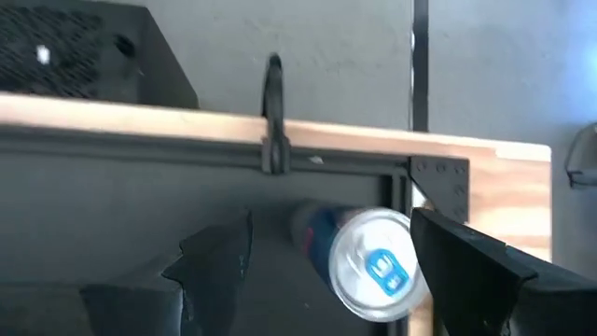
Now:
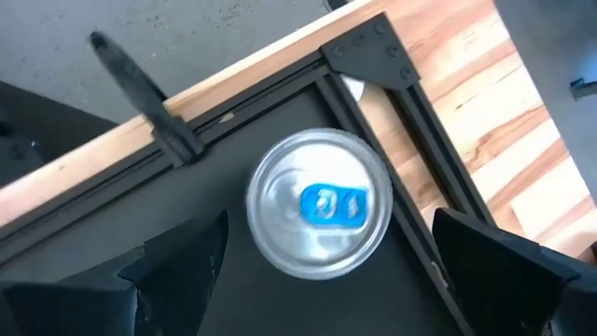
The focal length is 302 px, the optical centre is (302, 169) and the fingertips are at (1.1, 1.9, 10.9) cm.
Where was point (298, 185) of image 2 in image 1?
[372, 242]
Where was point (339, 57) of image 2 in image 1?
[419, 170]
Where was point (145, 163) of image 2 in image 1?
[242, 154]
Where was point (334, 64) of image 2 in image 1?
[413, 173]
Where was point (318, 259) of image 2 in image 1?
[357, 300]
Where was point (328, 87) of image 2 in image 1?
[399, 185]
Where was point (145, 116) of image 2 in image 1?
[270, 124]
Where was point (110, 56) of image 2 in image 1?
[279, 76]
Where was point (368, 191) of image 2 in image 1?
[411, 280]
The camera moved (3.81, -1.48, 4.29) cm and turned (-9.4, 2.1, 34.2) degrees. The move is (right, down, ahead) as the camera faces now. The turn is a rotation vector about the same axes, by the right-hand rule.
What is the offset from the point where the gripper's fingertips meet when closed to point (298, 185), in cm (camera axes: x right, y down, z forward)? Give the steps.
Match in image 1: (372, 242)
Lens distortion: small
Corrected for the turn = (372, 242) rotated by (9.4, -2.1, -34.2) degrees = (374, 146)
Shift in x = 374 - 298 = 76 px
Pixels from centre = 374 - 302 = 72 px
Depth = (focal length * move right - pixels from centre * move ahead) / shift = (302 * 3.81 - 72 * 4.29) / 76 = (1150.62 - 308.88) / 76 = 841.74 / 76 = 11.1 cm
Right of the camera = (x - centre x) * depth / focal length = (298 - 302) * 11.1 / 302 = -0.1 cm
Down from the camera = (y - centre y) * depth / focal length = (185 - 169) * 11.1 / 302 = 0.6 cm
Offset = (right, down, depth) - fingertips = (-0.1, 0.6, 11.1) - (1.1, 1.9, 10.9) = (-1.2, -1.3, 0.2) cm
Between the fingers? maybe
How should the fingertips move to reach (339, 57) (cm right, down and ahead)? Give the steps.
Match in image 1: (419, 170)
Lens distortion: small
Corrected for the turn = (419, 170) rotated by (9.4, -2.1, -34.2) degrees = (376, 59)
Shift in x = 376 - 339 = 37 px
Pixels from centre = 376 - 302 = 74 px
Depth = (focal length * move right - pixels from centre * move ahead) / shift = (302 * 3.81 - 74 * 4.29) / 37 = (1150.62 - 317.46) / 37 = 833.16 / 37 = 22.5 cm
Right of the camera = (x - centre x) * depth / focal length = (339 - 302) * 22.5 / 302 = 2.8 cm
Down from the camera = (y - centre y) * depth / focal length = (57 - 169) * 22.5 / 302 = -8.3 cm
Offset = (right, down, depth) - fingertips = (2.8, -8.3, 22.5) - (1.1, 1.9, 10.9) = (1.7, -10.2, 11.6) cm
Between the fingers? no
